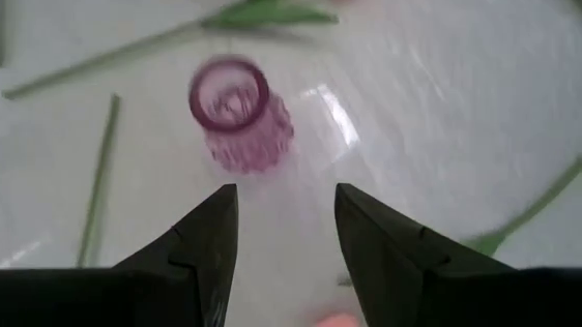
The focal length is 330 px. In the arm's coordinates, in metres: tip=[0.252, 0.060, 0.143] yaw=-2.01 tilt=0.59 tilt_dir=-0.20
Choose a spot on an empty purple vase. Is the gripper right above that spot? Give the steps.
Empty purple vase: at (237, 111)
Going straight down, the gripper lands at: (300, 207)
Error right in the image ≈ -0.025 m
Error up in the image ≈ 0.041 m
Image right, in the arm's axes = (cos(yaw), sin(yaw)) = (cos(-2.01), sin(-2.01)) = (-0.425, -0.905)
Image up, in the arm's axes = (-sin(yaw), cos(yaw)) = (0.905, -0.425)
Move = error right × image right + error up × image up = -0.025 × (-0.425, -0.905) + 0.041 × (0.905, -0.425) = (0.048, 0.005) m
New position = tip + move = (0.252, 0.060) + (0.048, 0.005) = (0.300, 0.065) m
Length of the move = √(0.048² + 0.005²) = 0.048 m
Lined up (within 0.02 m)? 0.048 ≥ 0.02, so no
